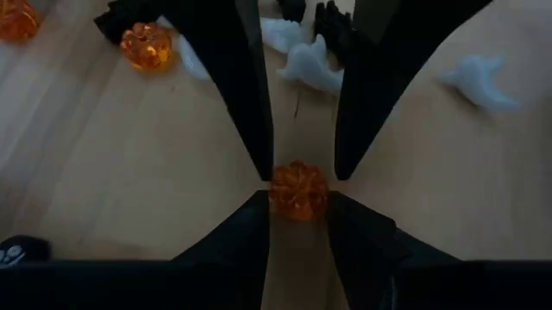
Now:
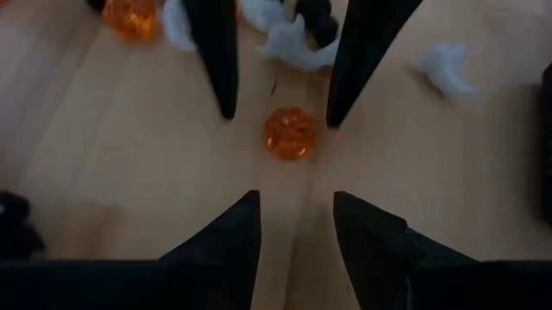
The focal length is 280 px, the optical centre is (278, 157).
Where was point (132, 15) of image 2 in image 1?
[148, 47]
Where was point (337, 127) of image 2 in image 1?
moved
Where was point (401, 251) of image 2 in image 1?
on the gripper
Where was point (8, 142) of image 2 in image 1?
[29, 181]
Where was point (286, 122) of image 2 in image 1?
moved
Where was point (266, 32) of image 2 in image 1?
[285, 52]
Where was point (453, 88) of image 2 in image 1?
[490, 102]
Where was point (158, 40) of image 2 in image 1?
[175, 67]
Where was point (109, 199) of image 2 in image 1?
[129, 237]
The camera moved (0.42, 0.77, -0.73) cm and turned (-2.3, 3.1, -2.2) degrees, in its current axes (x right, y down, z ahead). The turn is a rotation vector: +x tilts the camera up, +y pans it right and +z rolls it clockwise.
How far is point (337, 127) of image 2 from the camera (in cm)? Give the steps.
Match in image 1: it moved, so can't triangulate
Depth ≈ 13.4 cm
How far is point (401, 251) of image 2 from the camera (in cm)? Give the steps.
Match in image 1: it moves with the camera, so can't triangulate
Depth ≈ 6.3 cm
